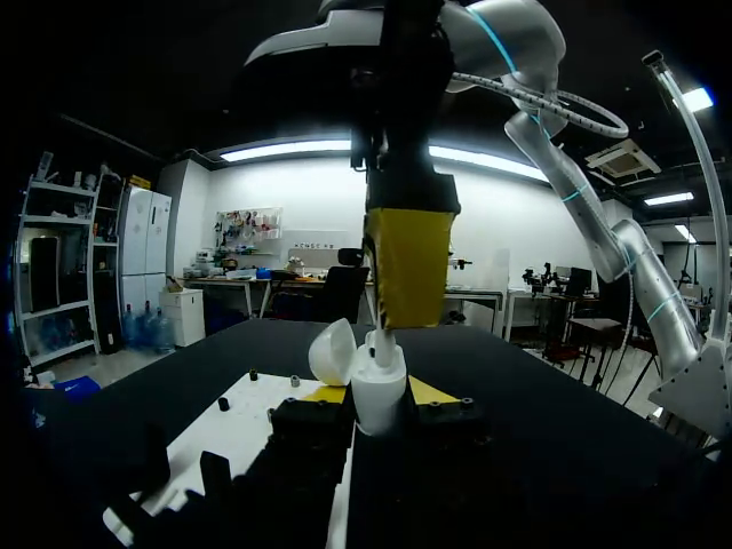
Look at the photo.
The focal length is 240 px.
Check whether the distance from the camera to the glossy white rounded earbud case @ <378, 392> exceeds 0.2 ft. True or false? True.
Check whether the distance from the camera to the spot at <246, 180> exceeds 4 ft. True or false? True.
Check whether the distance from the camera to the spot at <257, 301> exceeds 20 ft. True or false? False.
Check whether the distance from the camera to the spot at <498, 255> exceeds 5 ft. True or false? True.
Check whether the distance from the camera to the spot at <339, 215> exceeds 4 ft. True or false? True.
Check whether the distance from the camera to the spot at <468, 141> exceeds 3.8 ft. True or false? True.
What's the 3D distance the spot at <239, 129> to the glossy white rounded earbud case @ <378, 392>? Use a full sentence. The spot at <239, 129> and the glossy white rounded earbud case @ <378, 392> sit about 12.7 ft from each other.
